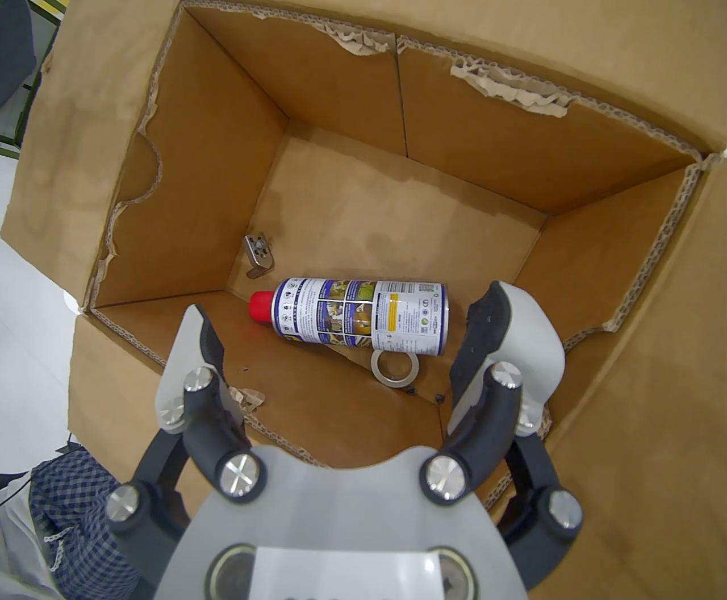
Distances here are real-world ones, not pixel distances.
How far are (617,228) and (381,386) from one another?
8.85 inches

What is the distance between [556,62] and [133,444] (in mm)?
333

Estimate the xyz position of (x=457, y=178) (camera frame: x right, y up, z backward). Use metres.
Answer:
(0.101, 0.110, -0.261)

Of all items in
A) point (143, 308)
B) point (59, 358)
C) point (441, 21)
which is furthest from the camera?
point (59, 358)

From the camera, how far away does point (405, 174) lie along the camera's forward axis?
0.894 ft

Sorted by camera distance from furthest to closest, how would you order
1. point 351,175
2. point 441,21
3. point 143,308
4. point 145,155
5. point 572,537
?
point 351,175 > point 143,308 > point 145,155 > point 441,21 > point 572,537

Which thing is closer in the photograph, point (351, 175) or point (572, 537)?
point (572, 537)

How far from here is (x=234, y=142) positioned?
0.244m

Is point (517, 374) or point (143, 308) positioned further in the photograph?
point (143, 308)

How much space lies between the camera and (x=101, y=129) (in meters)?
0.176

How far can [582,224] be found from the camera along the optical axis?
0.179 metres

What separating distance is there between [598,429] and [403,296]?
0.146m

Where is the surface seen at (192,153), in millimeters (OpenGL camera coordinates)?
(-129, 110, -212)

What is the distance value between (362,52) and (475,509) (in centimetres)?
18.9

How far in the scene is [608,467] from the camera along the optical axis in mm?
99

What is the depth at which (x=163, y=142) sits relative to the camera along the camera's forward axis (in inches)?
7.45

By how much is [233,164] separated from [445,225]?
21.3 cm

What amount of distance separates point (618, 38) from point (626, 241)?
0.089 metres

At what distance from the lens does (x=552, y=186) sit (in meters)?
0.187

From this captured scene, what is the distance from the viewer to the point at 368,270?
292 mm

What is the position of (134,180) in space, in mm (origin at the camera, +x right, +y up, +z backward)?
(-156, 78, -186)

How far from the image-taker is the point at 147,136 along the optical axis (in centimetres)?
17.8
